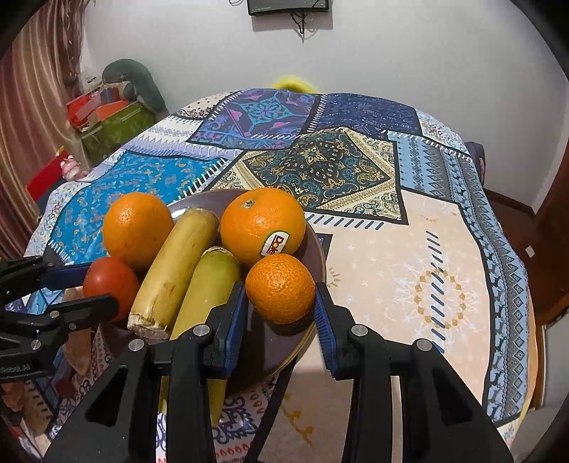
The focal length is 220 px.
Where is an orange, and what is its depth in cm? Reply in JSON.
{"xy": [279, 285], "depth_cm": 9.9}
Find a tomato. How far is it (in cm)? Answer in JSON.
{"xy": [107, 275], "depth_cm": 11.7}
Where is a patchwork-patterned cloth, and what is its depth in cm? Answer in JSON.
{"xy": [421, 259], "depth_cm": 16.3}
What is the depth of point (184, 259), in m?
0.148
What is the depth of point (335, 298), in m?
0.154
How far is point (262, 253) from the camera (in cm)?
13.9
